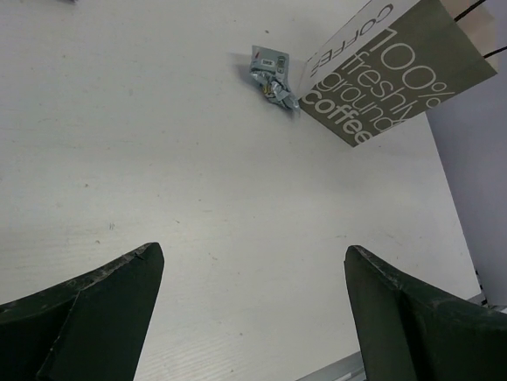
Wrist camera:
the silver-grey packet depth (from camera): 477mm
left or right from the gripper to the bag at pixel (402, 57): right
TCP to the bag along tool axis: 315mm
the silver-grey packet offset left or right of the fingertips: right 10mm
